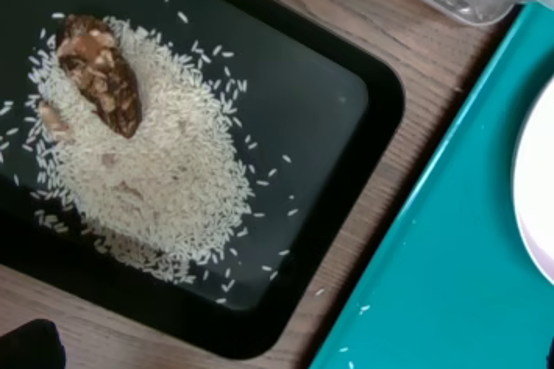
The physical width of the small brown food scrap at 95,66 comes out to 28 mm.
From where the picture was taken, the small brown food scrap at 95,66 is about 260 mm away.
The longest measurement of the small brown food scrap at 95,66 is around 69 mm.
